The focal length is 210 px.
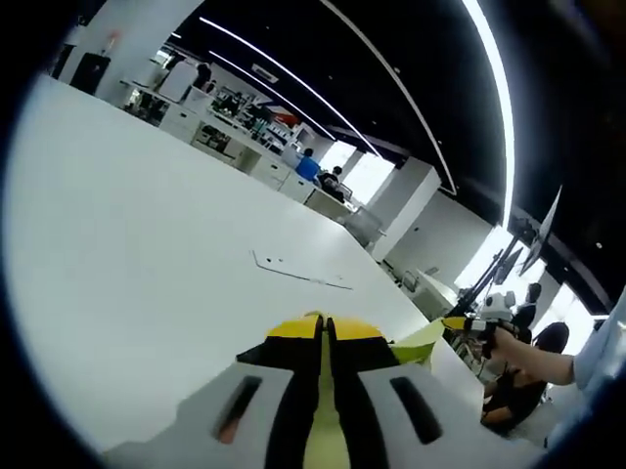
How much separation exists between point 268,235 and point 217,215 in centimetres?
13.5

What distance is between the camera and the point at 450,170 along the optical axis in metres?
3.690

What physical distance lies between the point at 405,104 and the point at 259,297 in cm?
368.2

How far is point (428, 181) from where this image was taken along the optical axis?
407.0 centimetres

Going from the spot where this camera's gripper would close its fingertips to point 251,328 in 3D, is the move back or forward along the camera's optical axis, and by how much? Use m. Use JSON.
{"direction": "forward", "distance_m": 0.103}

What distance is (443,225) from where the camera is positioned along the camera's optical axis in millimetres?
4460

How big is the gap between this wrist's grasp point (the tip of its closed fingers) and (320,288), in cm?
32.5

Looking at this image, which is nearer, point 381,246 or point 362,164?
point 381,246

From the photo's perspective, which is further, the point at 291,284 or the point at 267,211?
the point at 267,211

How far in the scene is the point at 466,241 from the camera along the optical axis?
3.974 meters

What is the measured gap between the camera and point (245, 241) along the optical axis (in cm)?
39.6

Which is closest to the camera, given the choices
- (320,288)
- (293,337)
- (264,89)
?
(293,337)

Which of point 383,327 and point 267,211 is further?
point 267,211

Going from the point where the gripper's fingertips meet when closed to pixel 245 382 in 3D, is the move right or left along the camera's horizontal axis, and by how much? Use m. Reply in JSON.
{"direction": "left", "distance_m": 0.023}

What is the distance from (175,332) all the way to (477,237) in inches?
206.88

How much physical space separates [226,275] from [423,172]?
4.631m

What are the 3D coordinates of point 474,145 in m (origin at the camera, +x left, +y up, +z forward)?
(-2.421, 1.336, 2.413)

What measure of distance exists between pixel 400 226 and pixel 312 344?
462.1 cm

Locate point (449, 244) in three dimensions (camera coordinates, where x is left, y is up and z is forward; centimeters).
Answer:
(-300.4, -37.3, 422.0)

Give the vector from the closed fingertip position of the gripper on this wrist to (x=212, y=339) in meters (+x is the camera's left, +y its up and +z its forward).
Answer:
(0.116, -0.069, 0.051)

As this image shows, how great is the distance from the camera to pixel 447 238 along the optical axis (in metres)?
4.299

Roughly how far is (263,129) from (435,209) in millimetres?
4983

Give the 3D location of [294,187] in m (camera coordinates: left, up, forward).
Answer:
(0.329, 0.498, 2.401)

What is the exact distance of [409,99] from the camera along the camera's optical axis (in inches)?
95.05

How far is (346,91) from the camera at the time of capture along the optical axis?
3636mm

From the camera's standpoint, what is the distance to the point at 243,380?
0.053m

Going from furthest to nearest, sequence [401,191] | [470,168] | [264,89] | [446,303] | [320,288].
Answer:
[264,89] → [401,191] → [470,168] → [446,303] → [320,288]
